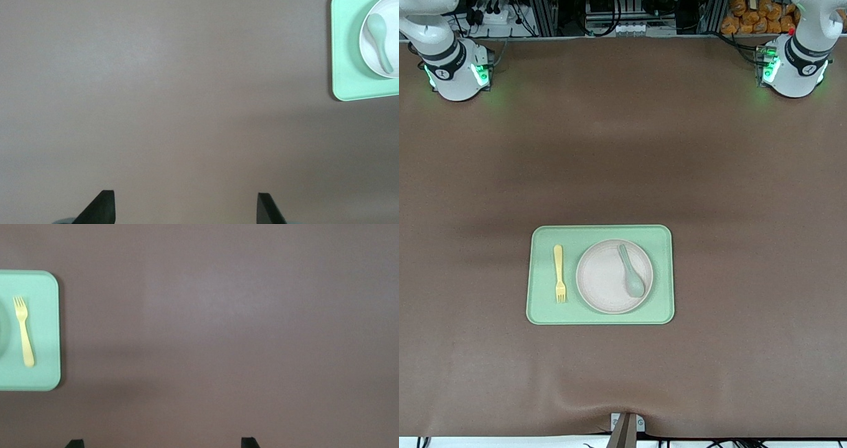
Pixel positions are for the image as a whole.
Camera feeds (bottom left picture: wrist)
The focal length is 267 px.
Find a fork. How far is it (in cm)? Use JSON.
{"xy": [23, 331], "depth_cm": 58.8}
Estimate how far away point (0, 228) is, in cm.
56.8
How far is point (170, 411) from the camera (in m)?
0.619
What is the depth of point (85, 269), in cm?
58.2
